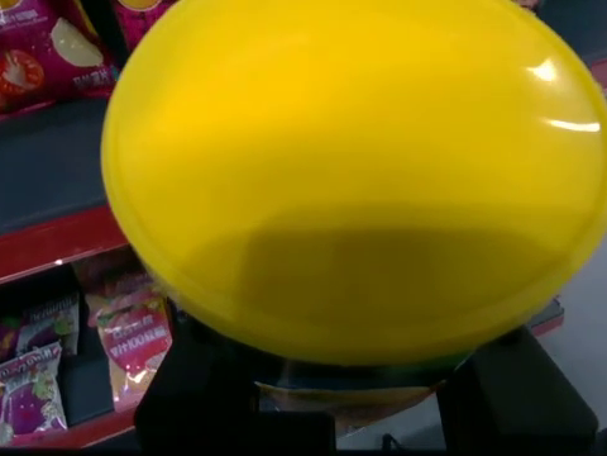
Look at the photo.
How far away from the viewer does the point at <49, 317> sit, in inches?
29.4 in

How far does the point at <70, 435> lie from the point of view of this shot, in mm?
627 mm

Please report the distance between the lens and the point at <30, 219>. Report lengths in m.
0.343 m

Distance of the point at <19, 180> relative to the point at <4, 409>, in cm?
46.4 cm

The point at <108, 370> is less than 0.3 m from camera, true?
no

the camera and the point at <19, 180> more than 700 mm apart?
no

